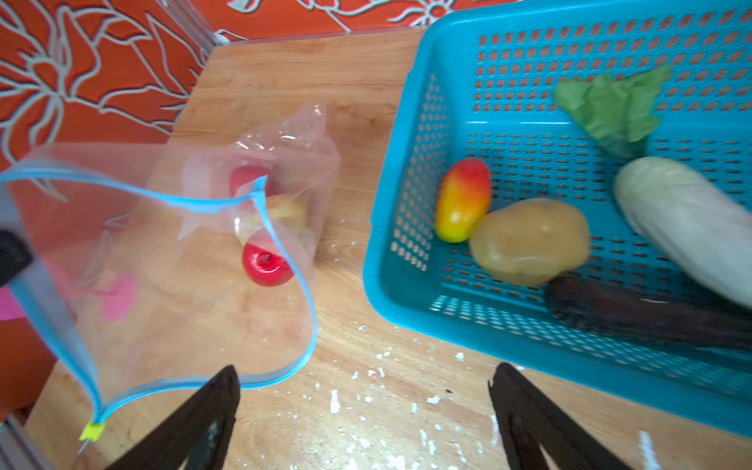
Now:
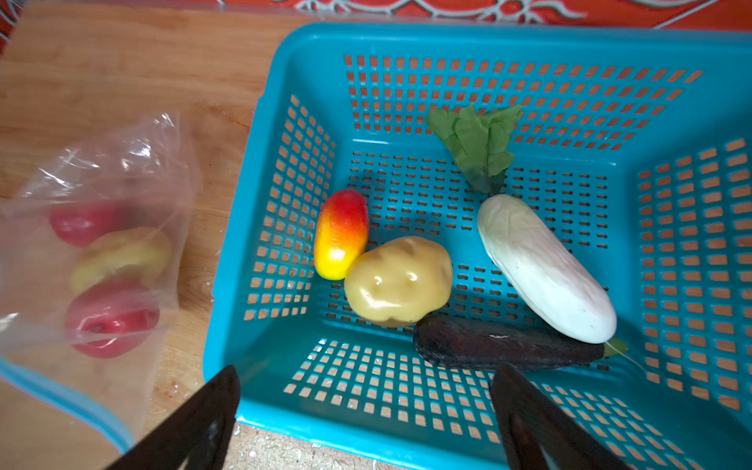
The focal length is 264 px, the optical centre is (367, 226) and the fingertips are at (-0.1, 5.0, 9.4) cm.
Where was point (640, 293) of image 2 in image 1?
out of view
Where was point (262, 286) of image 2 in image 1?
[402, 227]
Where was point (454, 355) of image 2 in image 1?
[598, 313]
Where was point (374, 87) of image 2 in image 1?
[502, 64]
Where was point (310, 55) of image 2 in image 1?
[449, 40]
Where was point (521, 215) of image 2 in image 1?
[678, 172]
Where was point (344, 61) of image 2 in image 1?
[479, 41]
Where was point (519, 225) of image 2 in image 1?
[677, 181]
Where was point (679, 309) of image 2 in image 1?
out of view
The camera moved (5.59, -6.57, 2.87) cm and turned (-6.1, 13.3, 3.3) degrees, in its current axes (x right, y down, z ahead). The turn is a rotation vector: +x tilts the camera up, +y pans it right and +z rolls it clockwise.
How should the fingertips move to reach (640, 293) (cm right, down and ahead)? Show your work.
Match in image 1: out of view, so can't triangulate
Estimated depth ≈ 22.5 cm
Right of the camera ≈ 23.5 cm
Down from the camera ≈ 5.4 cm
Offset = (right, down, depth) - fingertips = (23.5, 5.4, 22.5) - (-0.1, 5.0, 9.4) = (23.6, 0.4, 13.1) cm
If I closed now, would that point be between the fingertips? no
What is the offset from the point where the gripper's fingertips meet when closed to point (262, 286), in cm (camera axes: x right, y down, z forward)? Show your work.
Match in image 1: (402, 227)
Lens distortion: small
Without the rotation = (402, 227) rotated by (6.1, -13.3, -3.3) degrees = (340, 198)
Disparity in y = 198 - 286 = -88 px
Pixels from centre = 198 - 226 = -28 px
Depth = (focal length · move down - pixels from centre · move ahead) / disparity = (264 · (-6.57) - (-28) · 2.87) / (-88) = (-1734.48 - (-80.36)) / (-88) = -1654.12 / (-88) = 18.8 cm
Right of the camera ≈ -7.5 cm
Down from the camera ≈ 4.0 cm
Offset = (right, down, depth) - fingertips = (-7.5, 4.0, 18.8) - (-0.1, 5.0, 9.4) = (-7.4, -1.0, 9.4) cm
If I closed now, would that point be between the fingertips? no
